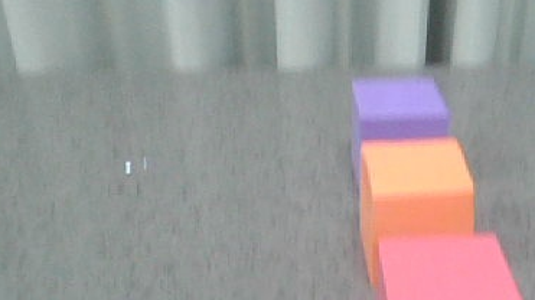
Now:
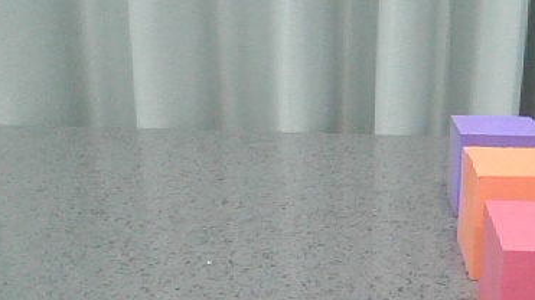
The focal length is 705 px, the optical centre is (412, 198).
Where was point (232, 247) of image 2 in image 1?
[133, 259]
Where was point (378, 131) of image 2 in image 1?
[281, 64]
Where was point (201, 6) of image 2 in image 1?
out of view
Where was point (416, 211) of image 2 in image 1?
[320, 188]
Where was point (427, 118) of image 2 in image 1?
[332, 46]
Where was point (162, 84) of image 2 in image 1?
[37, 24]
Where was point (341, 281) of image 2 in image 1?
out of view
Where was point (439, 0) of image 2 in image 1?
out of view
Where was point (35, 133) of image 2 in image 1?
out of view
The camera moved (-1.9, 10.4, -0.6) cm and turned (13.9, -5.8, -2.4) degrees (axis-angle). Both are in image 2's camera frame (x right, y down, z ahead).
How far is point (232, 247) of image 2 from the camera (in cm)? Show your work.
In image 1: (133, 259)
Lens distortion: small
Without the rotation = (133, 259) rotated by (-13.9, 5.8, 2.4) degrees = (195, 423)
Disparity in y = 423 - 247 = 176 px
Pixels from centre = 423 - 198 = 225 px
Depth = (focal length × move down - pixels from centre × move ahead) / disparity = (705 × 10.4 - 225 × (-0.6)) / 176 = (7332 - (-135)) / 176 = 7467 / 176 = 42.4 cm
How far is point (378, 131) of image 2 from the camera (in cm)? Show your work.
In image 1: (281, 64)
Lens distortion: small
Without the rotation = (281, 64) rotated by (-13.9, 5.8, 2.4) degrees = (358, 234)
Disparity in y = 234 - 131 = 103 px
Pixels from centre = 234 - 198 = 36 px
Depth = (focal length × move down - pixels from centre × move ahead) / disparity = (705 × 10.4 - 36 × (-0.6)) / 103 = (7332 - (-21.6)) / 103 = 7353.6 / 103 = 71.4 cm
